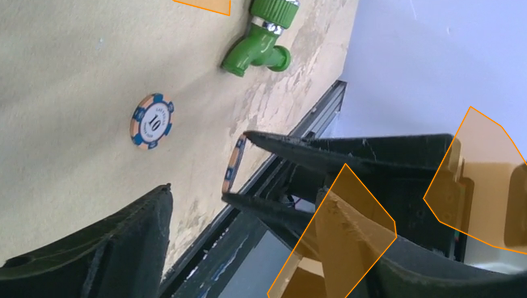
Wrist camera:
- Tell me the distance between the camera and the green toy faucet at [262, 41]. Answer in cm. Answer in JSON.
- {"estimate_cm": 29.8}
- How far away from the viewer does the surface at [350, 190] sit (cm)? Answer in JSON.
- {"estimate_cm": 23.7}
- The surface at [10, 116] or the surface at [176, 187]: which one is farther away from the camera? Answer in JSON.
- {"estimate": "surface at [176, 187]"}
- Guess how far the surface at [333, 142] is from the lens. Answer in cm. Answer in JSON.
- {"estimate_cm": 21.0}
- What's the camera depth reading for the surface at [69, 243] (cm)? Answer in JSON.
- {"estimate_cm": 8.6}
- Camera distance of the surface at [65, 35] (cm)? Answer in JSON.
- {"estimate_cm": 16.0}
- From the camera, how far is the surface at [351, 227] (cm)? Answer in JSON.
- {"estimate_cm": 9.9}
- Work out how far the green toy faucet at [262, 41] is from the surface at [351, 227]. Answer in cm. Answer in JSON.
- {"estimate_cm": 23.2}
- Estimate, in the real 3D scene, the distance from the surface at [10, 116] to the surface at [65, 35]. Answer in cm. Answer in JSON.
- {"estimate_cm": 4.4}
